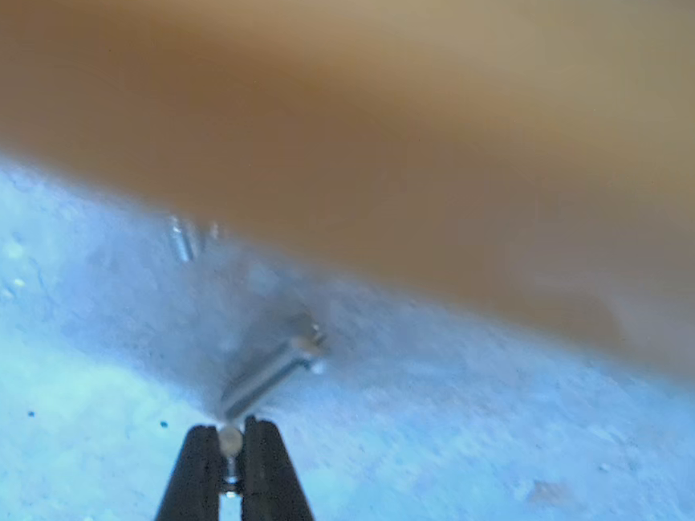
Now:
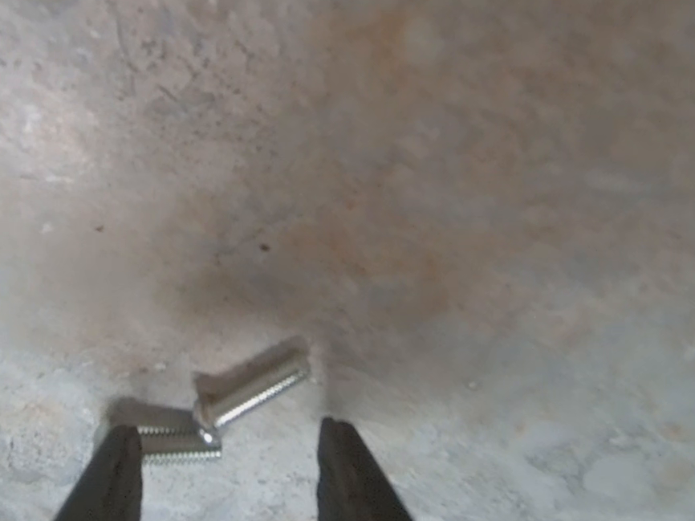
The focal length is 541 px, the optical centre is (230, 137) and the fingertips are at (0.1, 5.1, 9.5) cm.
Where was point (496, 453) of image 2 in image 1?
out of view
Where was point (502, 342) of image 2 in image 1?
[366, 490]
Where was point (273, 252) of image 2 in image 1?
[170, 427]
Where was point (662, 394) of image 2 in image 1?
out of view
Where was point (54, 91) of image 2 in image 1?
out of view
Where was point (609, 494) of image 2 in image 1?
out of view
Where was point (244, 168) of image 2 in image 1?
[141, 367]
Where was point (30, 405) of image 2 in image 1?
out of view
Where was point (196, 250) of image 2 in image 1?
[109, 428]
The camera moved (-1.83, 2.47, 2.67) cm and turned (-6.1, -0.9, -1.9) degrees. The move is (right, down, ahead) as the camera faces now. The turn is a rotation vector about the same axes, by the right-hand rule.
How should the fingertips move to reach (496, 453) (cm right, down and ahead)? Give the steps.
Match in image 1: out of view, so can't triangulate
Estimated depth ≈ 10.4 cm
Right of the camera ≈ 5.1 cm
Down from the camera ≈ 5.7 cm
Offset = (right, down, depth) - fingertips = (5.1, 5.7, 10.4) - (0.1, 5.1, 9.5) = (5.0, 0.6, 0.9) cm
Is that point where the fingertips would close? no
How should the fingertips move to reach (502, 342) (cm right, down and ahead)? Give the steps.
Match in image 1: (366, 490)
Lens distortion: small
With the camera's turn undone = (366, 490) rotated by (6.1, 0.9, 1.9) degrees = (356, 418)
Parallax in x = 356 - 502 = -146 px
Pixels from centre = 356 - 230 = 126 px
Depth = (focal length · move right - pixels from centre · move ahead) / parallax = (541 · (-1.83) - 126 · 2.67) / (-146) = (-990.03 - 336.42) / (-146) = -1326.45 / (-146) = 9.1 cm
Right of the camera ≈ 4.6 cm
Down from the camera ≈ 3.2 cm
Offset = (right, down, depth) - fingertips = (4.6, 3.2, 9.1) - (0.1, 5.1, 9.5) = (4.5, -1.9, -0.4) cm
Is that point where the fingertips would close? no
